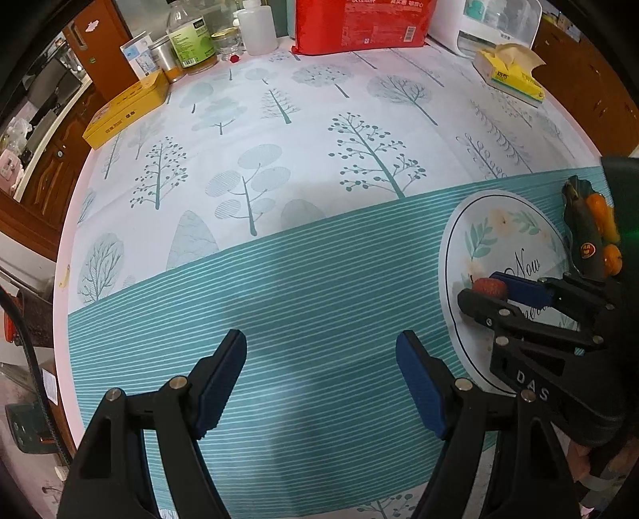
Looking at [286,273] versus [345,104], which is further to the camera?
[345,104]

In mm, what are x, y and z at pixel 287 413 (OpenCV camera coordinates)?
(-21, 97, 147)

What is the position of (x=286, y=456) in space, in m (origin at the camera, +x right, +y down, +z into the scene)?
(-0.022, 0.131, 0.136)

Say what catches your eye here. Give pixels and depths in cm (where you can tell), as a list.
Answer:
- red package (361, 24)
- white appliance (499, 24)
- yellow tissue box (512, 76)
- placemat (515, 236): 17.6 cm
- yellow tin box (127, 109)
- striped teal cloth (279, 303): 17.1 cm

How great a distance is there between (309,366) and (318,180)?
149 millimetres

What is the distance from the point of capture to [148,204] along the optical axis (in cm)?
21.0

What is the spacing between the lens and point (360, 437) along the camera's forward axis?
0.138m

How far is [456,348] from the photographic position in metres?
0.152

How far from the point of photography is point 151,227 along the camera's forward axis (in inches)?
7.90

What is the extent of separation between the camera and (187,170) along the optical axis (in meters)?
0.219

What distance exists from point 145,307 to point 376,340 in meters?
0.193

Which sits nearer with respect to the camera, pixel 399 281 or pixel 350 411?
pixel 350 411

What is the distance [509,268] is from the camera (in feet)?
0.548

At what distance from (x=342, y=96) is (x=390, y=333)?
26.9cm

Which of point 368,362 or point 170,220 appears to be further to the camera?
point 170,220

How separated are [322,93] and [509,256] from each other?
27.5 centimetres

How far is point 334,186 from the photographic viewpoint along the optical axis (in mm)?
199

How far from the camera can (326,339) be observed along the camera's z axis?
0.161m
